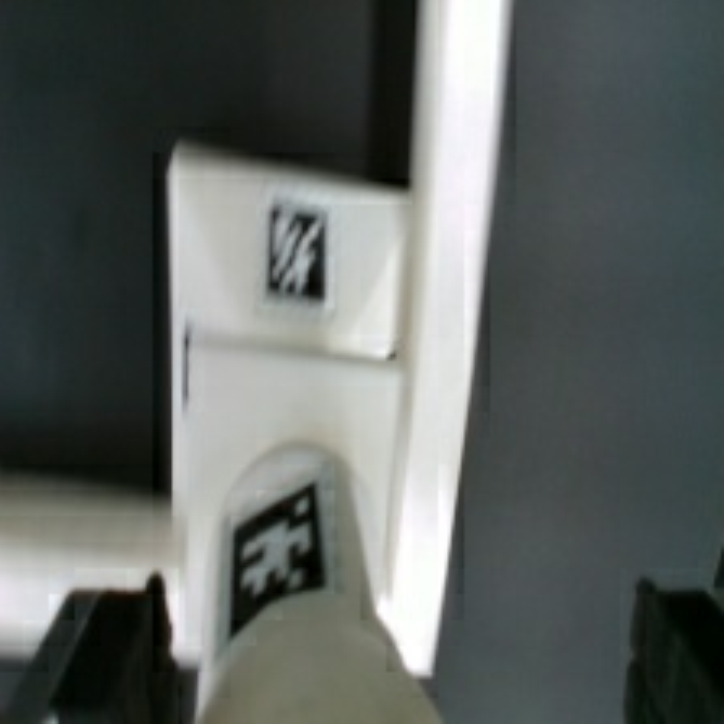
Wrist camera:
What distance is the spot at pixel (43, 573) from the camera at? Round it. 18 cm from the camera.
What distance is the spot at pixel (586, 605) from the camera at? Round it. 24 cm from the camera.
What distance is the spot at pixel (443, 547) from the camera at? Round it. 19 cm from the camera.
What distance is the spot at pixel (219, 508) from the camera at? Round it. 16 cm from the camera.
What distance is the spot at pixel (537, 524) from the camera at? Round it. 23 cm from the camera.
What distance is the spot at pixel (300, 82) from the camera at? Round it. 19 cm from the camera.
